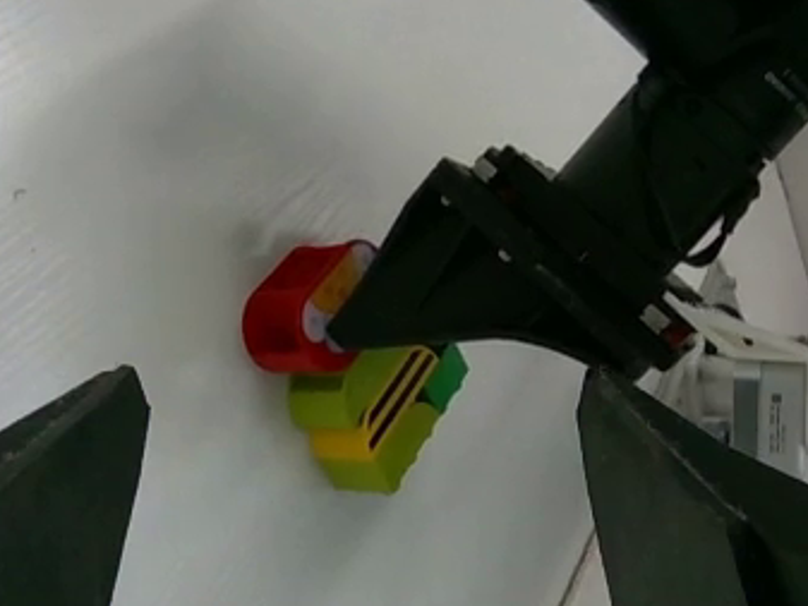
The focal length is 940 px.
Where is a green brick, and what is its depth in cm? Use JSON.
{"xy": [451, 370], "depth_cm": 43.2}
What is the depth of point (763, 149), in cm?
32.2
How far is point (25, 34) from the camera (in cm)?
31.1
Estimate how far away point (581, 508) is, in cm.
58.2
